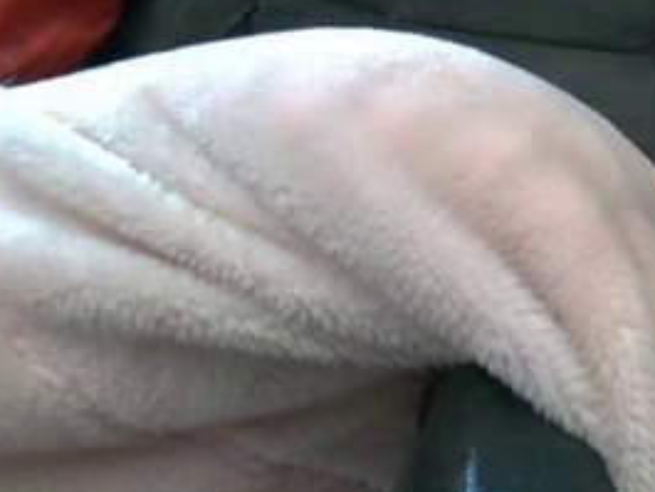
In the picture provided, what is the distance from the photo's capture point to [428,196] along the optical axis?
0.069 metres

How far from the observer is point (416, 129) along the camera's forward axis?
7.1 centimetres

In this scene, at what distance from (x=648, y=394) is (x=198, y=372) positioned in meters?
0.037

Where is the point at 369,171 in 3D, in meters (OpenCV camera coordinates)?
(0.003, -0.005, 0.070)

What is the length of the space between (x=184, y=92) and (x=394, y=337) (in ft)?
0.084

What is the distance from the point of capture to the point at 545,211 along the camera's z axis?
67 mm

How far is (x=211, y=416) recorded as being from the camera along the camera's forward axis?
0.083 m

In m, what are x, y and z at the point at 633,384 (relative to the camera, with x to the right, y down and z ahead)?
(0.019, 0.008, 0.059)

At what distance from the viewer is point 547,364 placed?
0.202 feet

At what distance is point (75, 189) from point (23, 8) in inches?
33.24

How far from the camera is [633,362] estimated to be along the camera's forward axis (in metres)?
0.060

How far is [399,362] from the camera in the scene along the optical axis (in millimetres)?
71

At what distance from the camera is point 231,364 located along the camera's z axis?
0.259ft

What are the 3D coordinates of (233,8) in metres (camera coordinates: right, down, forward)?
(-0.073, -0.200, 0.892)

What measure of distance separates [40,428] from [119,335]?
0.013 metres

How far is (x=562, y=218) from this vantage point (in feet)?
0.218

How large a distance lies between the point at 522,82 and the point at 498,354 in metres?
0.023

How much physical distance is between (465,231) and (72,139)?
0.034m
